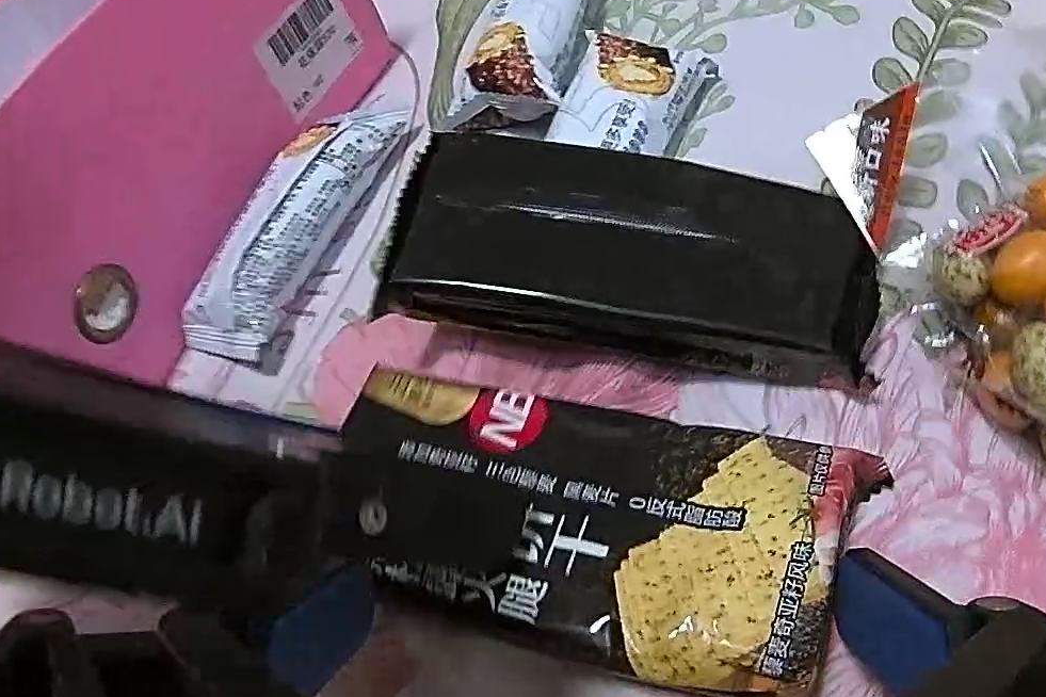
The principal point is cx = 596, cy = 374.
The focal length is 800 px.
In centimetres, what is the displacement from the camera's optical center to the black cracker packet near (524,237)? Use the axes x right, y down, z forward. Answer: (-1.7, -3.5, 18.8)
